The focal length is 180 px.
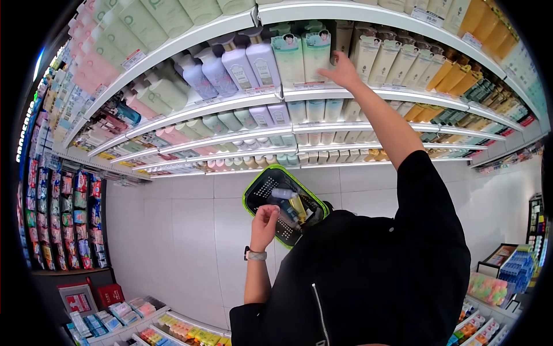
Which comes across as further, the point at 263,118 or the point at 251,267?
the point at 263,118

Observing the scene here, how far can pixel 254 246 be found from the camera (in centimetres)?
46.6

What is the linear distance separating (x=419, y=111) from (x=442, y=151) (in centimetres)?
84.2

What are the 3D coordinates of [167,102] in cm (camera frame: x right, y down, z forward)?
(-47.1, -29.4, 55.2)

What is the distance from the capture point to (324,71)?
0.42 metres

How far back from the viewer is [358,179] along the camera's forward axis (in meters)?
1.34

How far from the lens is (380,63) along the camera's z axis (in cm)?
39.6

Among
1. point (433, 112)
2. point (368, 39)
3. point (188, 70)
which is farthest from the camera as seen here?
point (433, 112)

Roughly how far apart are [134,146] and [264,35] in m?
1.08

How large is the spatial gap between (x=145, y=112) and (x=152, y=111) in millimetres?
38

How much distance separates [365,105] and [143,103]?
76.1cm

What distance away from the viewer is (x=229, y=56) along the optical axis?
1.305ft

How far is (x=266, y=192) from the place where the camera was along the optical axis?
1352mm

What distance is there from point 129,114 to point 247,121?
1.997ft

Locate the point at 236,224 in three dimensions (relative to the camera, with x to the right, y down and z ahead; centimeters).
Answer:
(-47.5, 47.5, 165.0)

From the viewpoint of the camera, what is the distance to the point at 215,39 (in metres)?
0.35

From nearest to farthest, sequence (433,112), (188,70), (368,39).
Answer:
(368,39) → (188,70) → (433,112)

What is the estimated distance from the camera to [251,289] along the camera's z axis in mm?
427

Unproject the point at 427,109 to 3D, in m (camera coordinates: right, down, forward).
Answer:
(0.667, -0.313, 0.578)

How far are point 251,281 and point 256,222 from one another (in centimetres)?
17.7

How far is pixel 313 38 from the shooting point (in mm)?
342

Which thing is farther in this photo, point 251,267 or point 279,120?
point 279,120
